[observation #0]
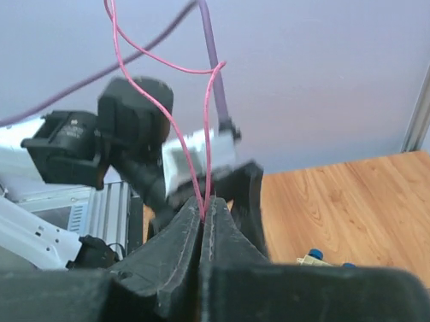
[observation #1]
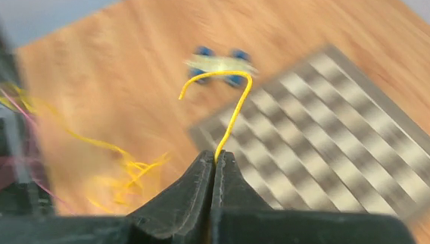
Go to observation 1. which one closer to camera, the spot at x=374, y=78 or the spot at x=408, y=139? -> spot at x=408, y=139
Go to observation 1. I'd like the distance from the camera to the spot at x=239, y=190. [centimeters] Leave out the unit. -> 9.6
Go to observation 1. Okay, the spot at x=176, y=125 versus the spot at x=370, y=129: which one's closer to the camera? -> spot at x=370, y=129
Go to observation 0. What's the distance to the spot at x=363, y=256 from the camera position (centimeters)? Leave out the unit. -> 69.9
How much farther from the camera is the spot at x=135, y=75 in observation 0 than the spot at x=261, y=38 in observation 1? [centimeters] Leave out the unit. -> 12.2
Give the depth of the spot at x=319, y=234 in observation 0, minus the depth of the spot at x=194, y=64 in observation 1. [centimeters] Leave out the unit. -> 17.6
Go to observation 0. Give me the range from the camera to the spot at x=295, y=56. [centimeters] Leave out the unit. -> 74.6
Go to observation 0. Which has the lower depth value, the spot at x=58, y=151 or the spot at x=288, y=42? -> spot at x=58, y=151
